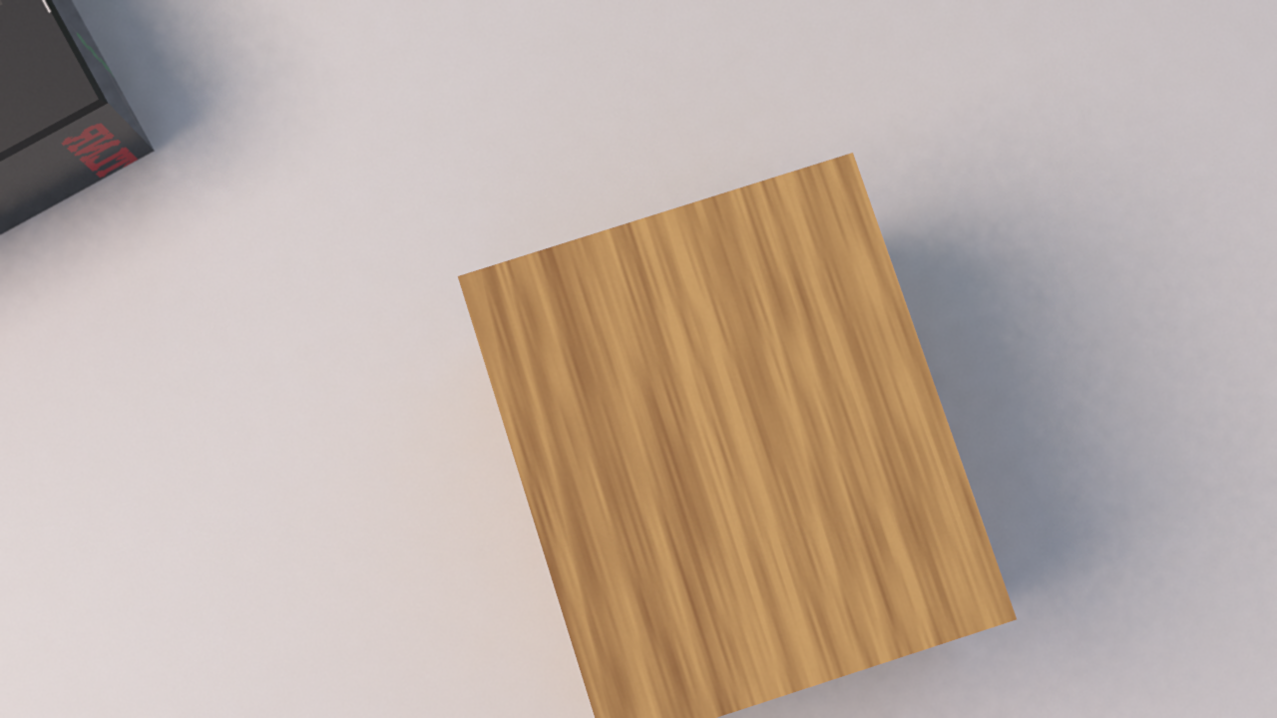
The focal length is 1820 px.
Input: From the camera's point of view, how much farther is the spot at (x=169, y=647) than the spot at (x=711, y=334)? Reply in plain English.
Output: Around 0.039 metres deeper.
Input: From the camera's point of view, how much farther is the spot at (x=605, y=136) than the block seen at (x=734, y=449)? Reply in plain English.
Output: Around 0.053 metres deeper.
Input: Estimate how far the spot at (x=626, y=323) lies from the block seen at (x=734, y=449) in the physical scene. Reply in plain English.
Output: My estimate is 0.020 metres.
